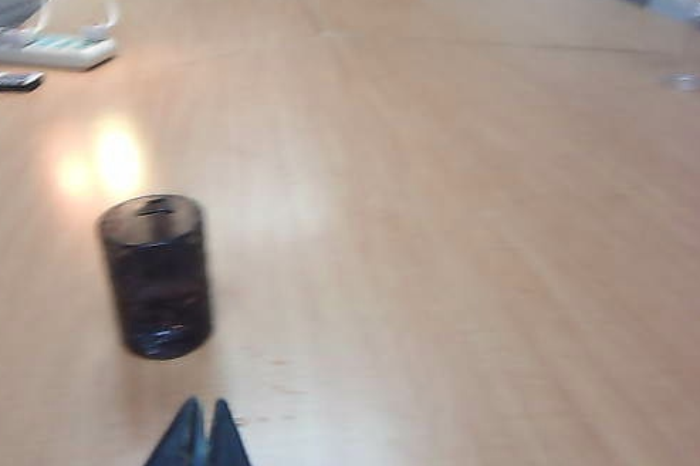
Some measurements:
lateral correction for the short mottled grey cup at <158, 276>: Left.
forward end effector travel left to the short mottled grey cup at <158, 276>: 272 mm.
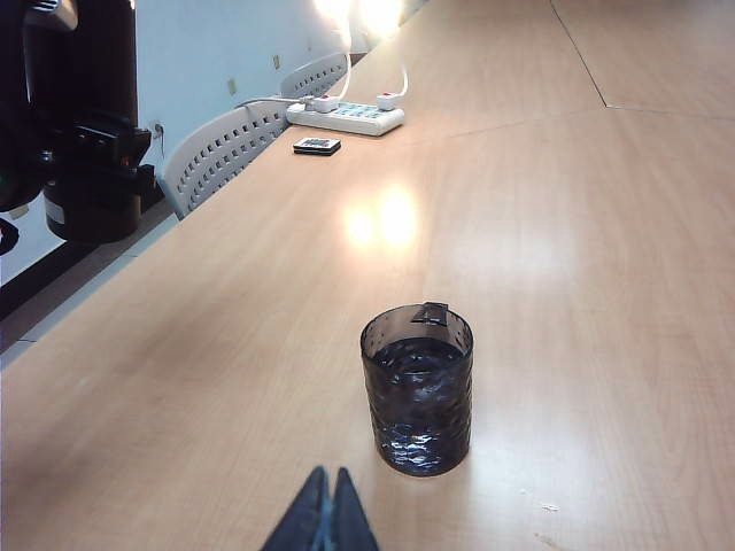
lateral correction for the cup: Right.
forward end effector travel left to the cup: 184 mm.
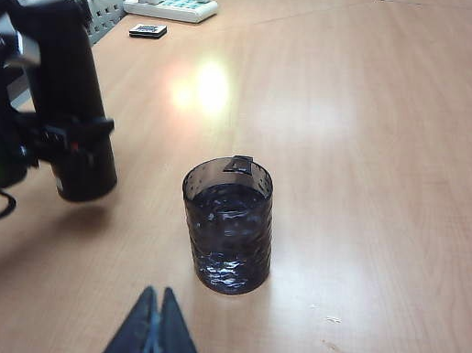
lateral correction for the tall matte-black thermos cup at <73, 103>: Left.
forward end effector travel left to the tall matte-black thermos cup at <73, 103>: 291 mm.
